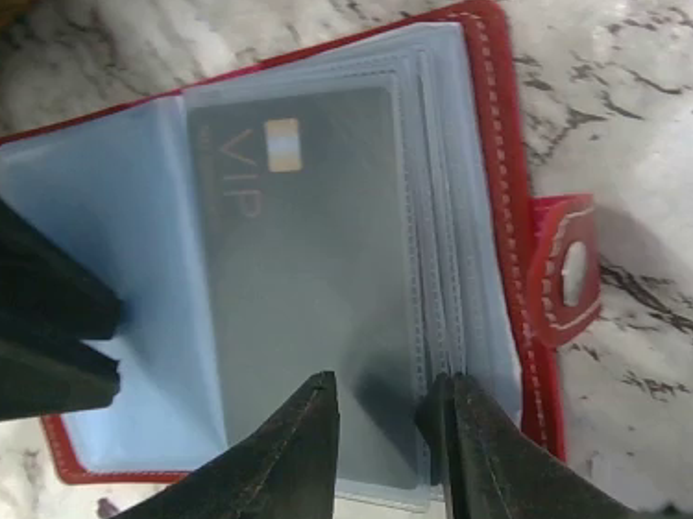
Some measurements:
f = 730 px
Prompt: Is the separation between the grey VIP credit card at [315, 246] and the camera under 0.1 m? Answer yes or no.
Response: No.

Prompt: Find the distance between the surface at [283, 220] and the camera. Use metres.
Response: I'd say 0.163 m.

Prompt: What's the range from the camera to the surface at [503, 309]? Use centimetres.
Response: It's 14.6 cm away.

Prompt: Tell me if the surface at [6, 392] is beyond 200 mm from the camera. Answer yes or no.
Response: No.

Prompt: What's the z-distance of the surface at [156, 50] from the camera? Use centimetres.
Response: Roughly 19.2 cm.

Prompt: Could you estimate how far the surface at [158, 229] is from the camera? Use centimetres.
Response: Approximately 18.8 cm.

